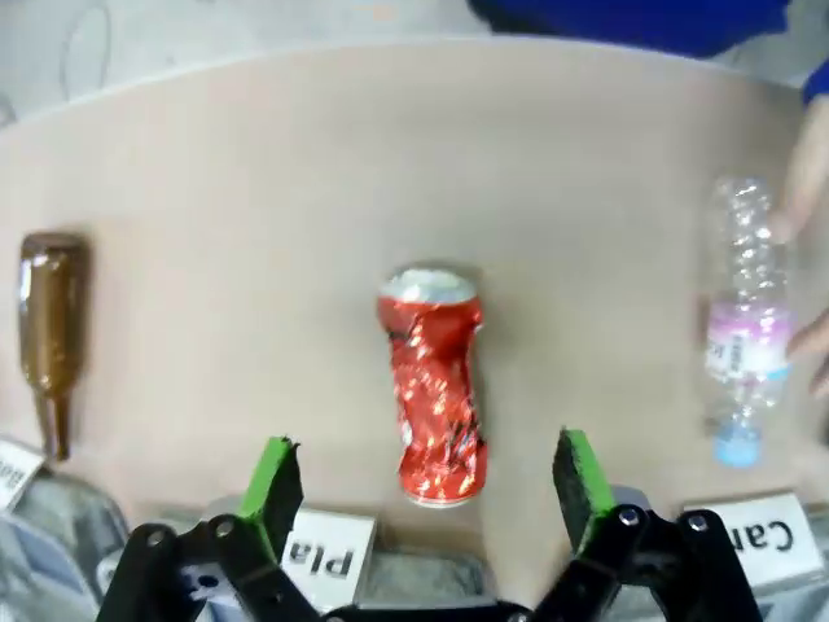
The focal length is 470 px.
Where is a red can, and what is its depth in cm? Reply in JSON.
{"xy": [433, 386], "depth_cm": 24.0}
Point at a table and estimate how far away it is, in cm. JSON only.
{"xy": [259, 196], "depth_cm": 26.7}
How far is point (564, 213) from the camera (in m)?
0.247
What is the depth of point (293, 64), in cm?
24.5
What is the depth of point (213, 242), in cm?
27.8
